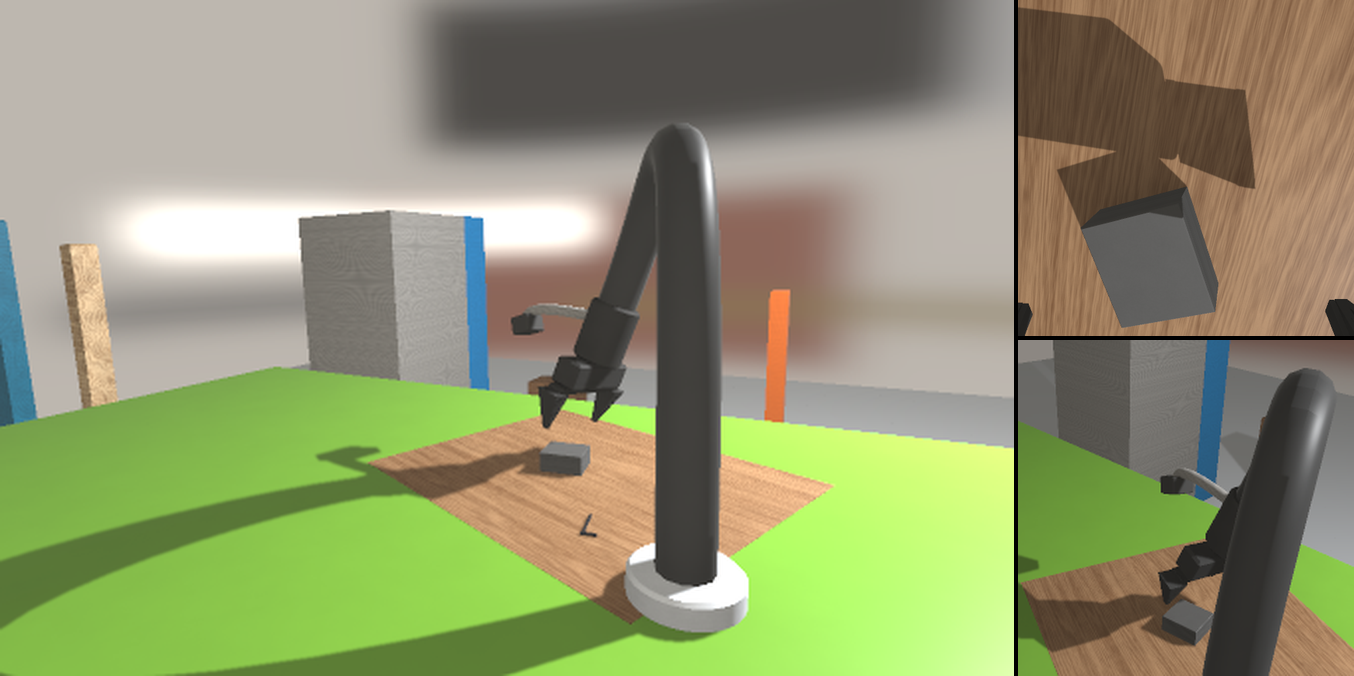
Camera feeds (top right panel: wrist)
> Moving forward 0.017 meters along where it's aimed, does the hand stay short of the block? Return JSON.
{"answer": true}
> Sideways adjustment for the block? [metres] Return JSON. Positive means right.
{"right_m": -0.011}
